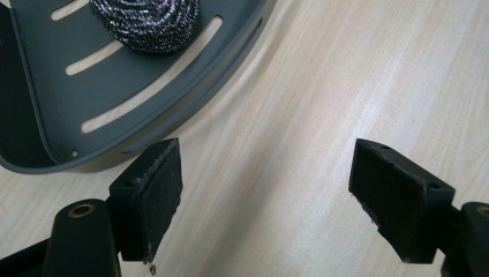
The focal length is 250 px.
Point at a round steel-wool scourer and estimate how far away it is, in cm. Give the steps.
Position in the image: (151, 24)
Endpoints: (105, 27), (194, 27)
Span in the image = 194 - 105 = 89 px
Real span ~ 5.0 cm
Distance = focal length * real span / span in the image = 250 * 5.0 / 89 = 14.0 cm
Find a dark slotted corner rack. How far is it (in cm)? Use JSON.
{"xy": [51, 100], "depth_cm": 16.3}
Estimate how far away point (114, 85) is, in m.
0.165
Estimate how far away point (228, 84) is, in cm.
16.7
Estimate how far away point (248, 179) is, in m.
0.160
